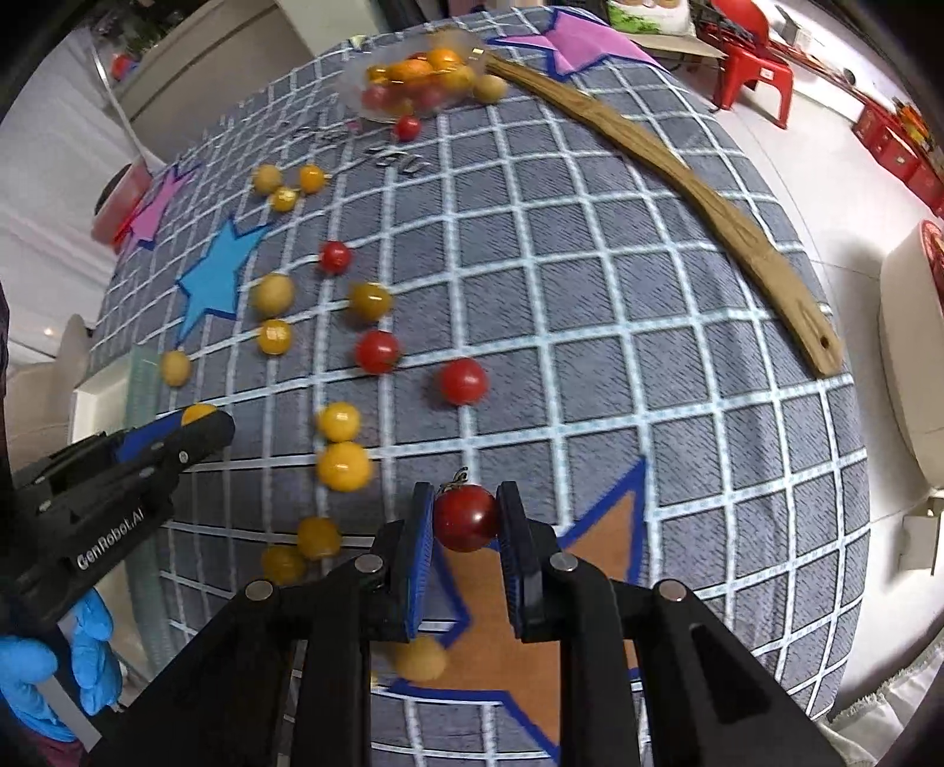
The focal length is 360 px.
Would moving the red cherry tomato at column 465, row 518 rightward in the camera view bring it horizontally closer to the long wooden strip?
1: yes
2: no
1
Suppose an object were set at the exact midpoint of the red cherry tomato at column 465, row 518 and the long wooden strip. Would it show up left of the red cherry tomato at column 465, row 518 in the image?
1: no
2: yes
1
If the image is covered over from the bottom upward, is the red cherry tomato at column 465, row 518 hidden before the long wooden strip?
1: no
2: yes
2
